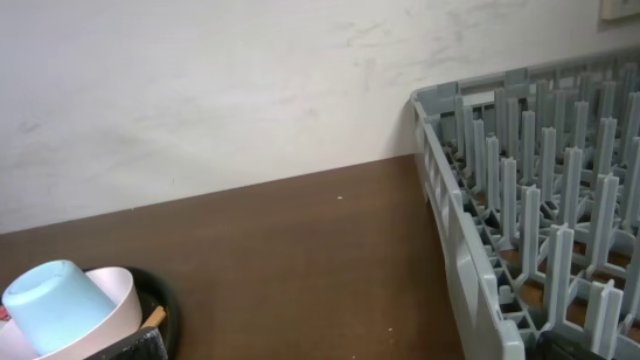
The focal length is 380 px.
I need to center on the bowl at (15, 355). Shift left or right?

left

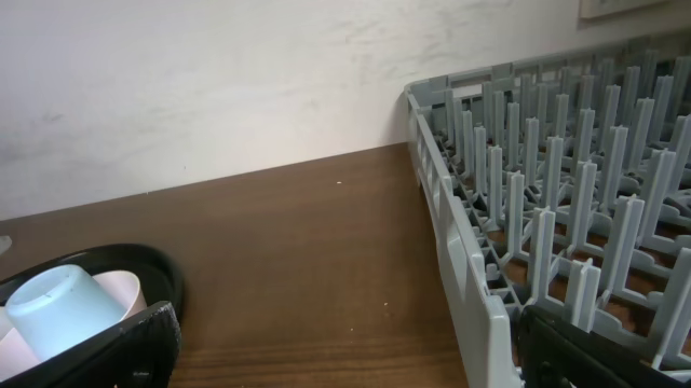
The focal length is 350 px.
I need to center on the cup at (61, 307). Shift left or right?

left

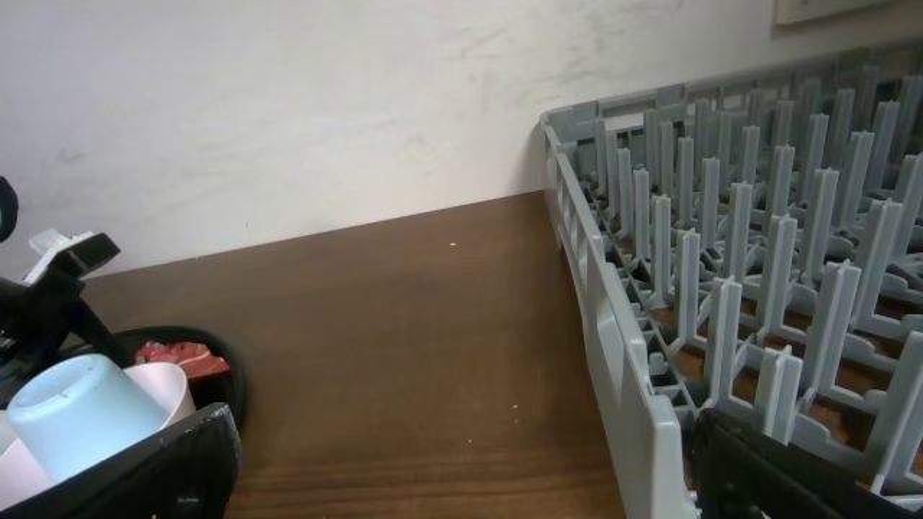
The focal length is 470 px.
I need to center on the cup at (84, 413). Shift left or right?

left

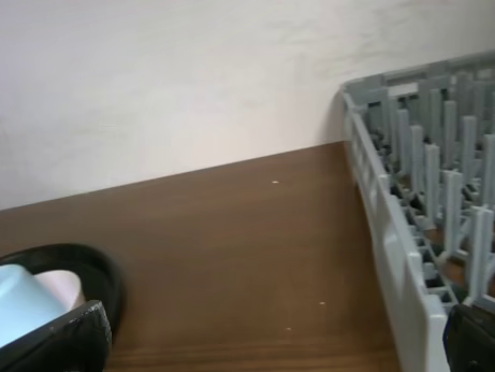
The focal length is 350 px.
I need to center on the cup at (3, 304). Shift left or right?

left

